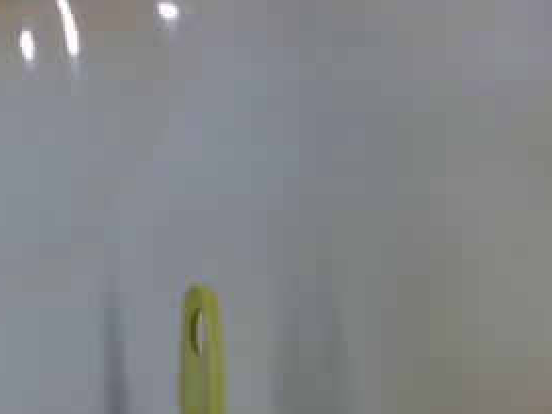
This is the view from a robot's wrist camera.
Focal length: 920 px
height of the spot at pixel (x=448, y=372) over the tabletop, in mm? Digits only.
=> 0
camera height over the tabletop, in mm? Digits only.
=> 308
